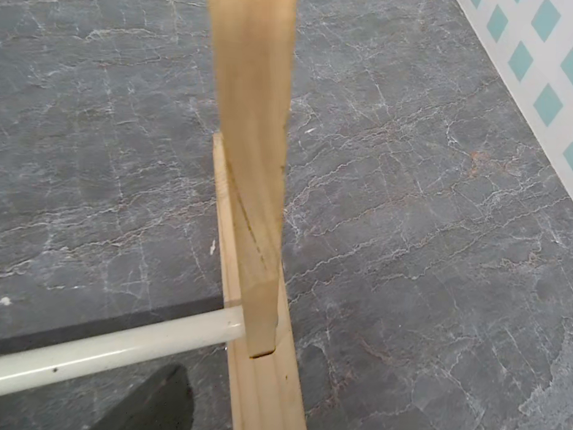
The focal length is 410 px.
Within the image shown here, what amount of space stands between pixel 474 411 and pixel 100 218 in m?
0.220

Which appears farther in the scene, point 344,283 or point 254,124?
point 344,283

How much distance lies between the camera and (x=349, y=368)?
8.66 inches

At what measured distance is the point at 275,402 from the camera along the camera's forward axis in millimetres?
201

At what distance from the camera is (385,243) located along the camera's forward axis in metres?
0.256

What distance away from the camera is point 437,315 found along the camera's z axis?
9.26 inches

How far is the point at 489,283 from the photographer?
247mm

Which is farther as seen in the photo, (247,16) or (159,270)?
(159,270)

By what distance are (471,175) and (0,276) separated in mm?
277

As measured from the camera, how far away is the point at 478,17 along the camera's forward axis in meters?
0.444

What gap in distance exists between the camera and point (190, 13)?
345mm

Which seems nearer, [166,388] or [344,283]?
[166,388]

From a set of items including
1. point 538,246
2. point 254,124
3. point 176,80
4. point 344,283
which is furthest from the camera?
point 176,80

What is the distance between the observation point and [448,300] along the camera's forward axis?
240mm

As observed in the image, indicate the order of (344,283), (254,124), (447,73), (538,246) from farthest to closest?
(447,73)
(538,246)
(344,283)
(254,124)

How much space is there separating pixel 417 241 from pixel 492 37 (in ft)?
1.007

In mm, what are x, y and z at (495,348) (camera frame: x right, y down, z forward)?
(122, 73, 228)

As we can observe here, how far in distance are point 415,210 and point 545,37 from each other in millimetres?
238

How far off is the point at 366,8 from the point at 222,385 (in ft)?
1.067

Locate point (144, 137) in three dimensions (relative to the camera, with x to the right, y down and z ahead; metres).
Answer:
(-0.083, -0.046, 0.280)

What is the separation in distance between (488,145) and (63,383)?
0.967 ft

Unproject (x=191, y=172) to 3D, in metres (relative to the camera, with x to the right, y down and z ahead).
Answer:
(-0.054, -0.025, 0.270)

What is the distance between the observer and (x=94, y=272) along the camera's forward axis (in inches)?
9.35
